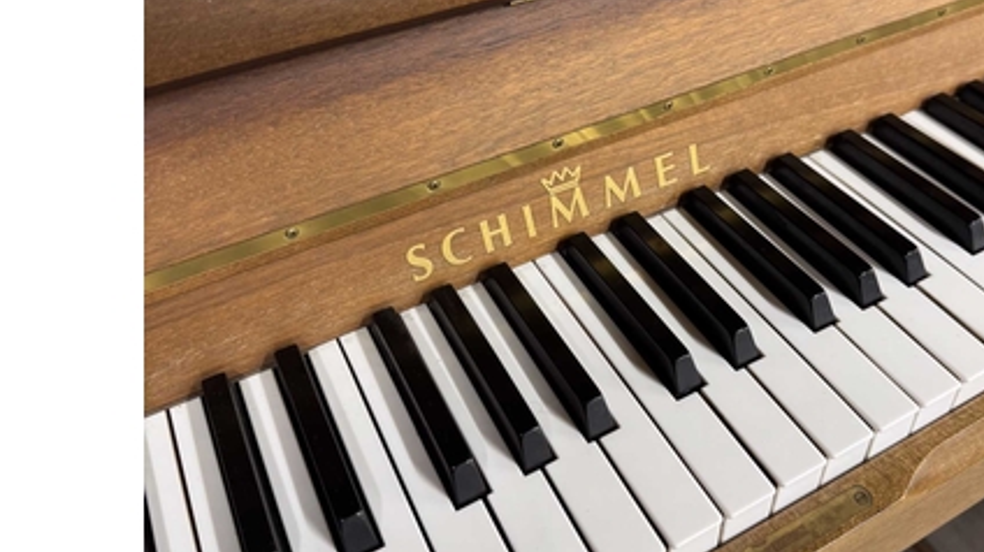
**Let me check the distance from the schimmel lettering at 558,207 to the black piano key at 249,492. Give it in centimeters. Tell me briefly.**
Around 16.1 centimetres.

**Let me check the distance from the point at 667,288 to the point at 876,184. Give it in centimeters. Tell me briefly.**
Around 11.7 centimetres.

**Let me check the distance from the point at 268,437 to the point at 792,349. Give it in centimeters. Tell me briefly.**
Around 19.2 centimetres.

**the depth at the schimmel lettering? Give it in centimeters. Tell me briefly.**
It's roughly 49.8 centimetres from the lens.

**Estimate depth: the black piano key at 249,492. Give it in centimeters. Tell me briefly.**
It's roughly 41.3 centimetres from the lens.

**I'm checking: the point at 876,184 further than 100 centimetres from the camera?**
no

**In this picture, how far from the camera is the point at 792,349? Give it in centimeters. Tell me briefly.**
Close to 47.1 centimetres.

